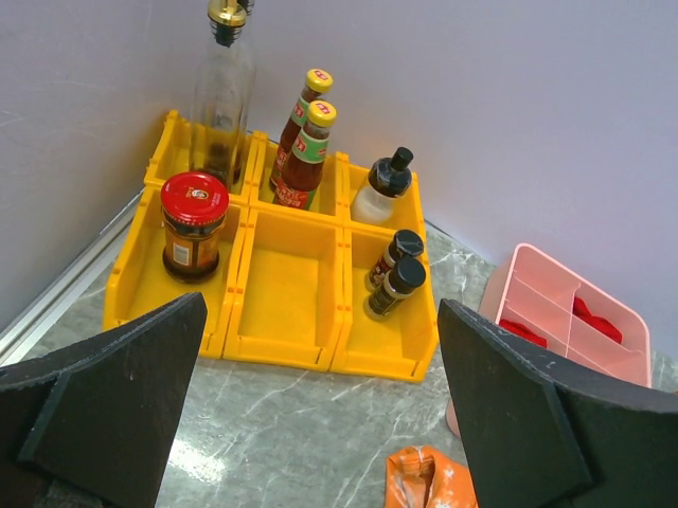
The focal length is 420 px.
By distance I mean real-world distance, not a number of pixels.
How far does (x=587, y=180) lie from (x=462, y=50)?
9.73 inches

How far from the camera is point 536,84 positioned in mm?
502

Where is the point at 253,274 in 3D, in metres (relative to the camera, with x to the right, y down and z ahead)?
(-0.109, 0.023, 0.542)

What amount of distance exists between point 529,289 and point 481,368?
555mm

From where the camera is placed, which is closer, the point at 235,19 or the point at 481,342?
the point at 481,342

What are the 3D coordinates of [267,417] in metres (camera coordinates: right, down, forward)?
(-0.077, 0.177, 0.455)

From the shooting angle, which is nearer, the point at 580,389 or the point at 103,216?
the point at 580,389

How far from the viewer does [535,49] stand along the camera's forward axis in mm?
476

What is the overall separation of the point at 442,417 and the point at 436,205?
335mm

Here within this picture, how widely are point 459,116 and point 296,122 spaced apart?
22.4 centimetres

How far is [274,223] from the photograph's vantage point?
0.523m

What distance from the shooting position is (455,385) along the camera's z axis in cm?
12.8

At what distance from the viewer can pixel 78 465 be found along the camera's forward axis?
7.9 centimetres

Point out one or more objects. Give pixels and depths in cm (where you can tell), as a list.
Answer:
- red-lidded jar [194, 224]: 40.7 cm
- tall clear bottle [225, 106]
- clear black-capped bottle [381, 191]

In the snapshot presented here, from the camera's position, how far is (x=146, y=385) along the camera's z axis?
0.106m

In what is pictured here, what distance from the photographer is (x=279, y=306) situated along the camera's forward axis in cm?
53.0

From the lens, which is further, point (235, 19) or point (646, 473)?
point (235, 19)

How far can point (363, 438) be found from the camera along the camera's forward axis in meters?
0.477
